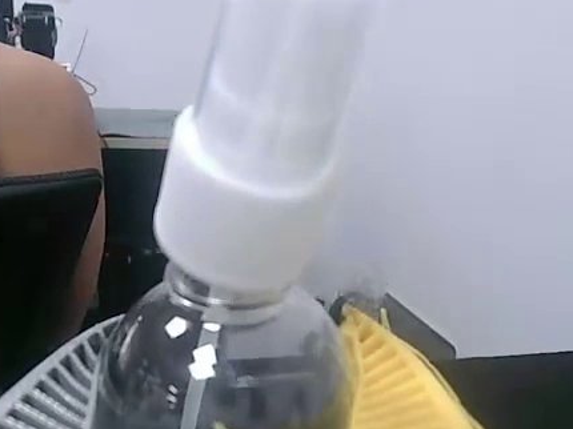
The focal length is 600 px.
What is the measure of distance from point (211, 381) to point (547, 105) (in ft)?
3.068

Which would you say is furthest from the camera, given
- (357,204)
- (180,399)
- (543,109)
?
(357,204)

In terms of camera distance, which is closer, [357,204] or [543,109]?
[543,109]

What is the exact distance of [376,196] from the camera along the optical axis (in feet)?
4.551

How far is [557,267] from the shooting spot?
93.7cm

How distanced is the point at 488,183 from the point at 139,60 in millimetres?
1012

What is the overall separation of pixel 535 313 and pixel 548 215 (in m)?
0.161

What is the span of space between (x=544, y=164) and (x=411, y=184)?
34.7 cm

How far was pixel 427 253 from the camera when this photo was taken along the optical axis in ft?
4.079

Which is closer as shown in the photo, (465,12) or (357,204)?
(465,12)

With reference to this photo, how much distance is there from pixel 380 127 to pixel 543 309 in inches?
21.04

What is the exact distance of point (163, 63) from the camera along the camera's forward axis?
163.7cm

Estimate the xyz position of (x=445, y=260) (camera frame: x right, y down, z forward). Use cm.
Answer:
(29.9, 8.7, 118.9)

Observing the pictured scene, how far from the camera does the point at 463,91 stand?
1.083 m

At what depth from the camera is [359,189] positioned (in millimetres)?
1450

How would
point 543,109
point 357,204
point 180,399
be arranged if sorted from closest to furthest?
point 180,399 < point 543,109 < point 357,204

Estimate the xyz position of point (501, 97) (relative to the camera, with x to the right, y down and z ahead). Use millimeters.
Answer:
(338, -184, 1004)

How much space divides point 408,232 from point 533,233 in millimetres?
342

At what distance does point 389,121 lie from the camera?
1.308 metres

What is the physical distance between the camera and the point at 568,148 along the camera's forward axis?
0.893m

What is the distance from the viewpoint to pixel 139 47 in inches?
64.00

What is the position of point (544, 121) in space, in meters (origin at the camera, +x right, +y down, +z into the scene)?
(0.372, -0.135, 0.931)

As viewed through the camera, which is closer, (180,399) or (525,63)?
(180,399)
